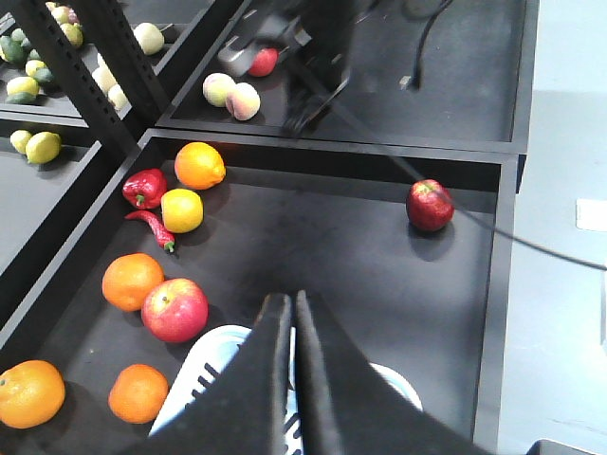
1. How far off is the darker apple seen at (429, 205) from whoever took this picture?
71.3 centimeters
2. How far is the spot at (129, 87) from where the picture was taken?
99.2 centimeters
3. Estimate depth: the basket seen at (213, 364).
59.5 centimeters
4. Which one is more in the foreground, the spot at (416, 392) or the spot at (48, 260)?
the spot at (416, 392)
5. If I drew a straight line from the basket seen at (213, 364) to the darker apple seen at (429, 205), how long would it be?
38.8 centimeters
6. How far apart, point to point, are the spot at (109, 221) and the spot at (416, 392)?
63.9 centimeters
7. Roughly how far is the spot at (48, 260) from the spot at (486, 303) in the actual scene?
79.2 centimeters
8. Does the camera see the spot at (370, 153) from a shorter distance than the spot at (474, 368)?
no
